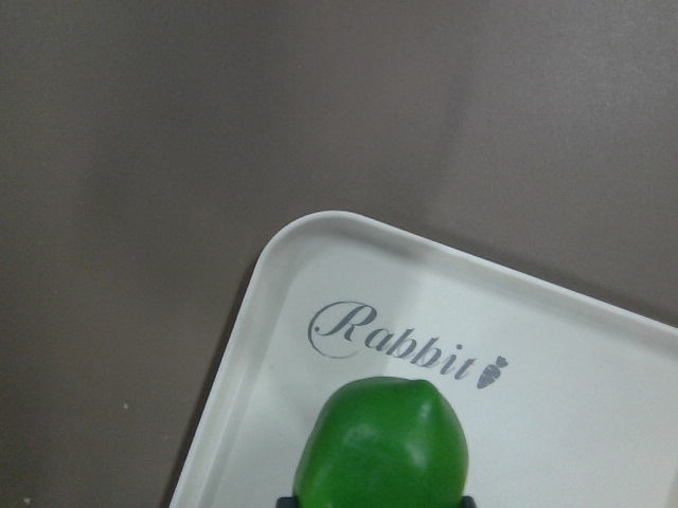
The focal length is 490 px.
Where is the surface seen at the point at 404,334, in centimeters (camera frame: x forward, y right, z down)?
(21.6, 2.8, 3.4)

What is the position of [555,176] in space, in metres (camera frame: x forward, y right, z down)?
(0.219, 0.096, -0.036)

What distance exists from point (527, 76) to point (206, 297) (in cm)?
17.3

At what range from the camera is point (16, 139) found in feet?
0.713

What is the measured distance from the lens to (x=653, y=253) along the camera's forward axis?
0.220 metres

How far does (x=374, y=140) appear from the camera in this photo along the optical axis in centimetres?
21.8

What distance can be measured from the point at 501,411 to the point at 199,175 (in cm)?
16.9

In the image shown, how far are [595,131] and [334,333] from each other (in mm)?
147

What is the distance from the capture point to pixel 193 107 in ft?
0.713

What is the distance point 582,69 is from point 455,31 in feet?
0.195

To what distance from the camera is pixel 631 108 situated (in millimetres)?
220

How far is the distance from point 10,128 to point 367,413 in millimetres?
197

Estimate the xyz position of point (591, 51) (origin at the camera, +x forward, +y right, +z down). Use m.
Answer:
(0.219, 0.113, -0.092)

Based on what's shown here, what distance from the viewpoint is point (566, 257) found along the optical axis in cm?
22.0

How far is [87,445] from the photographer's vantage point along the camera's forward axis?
0.218m

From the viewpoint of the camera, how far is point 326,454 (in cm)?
15.5

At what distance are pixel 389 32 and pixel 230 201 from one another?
0.103 meters

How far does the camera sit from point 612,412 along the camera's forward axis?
0.711ft
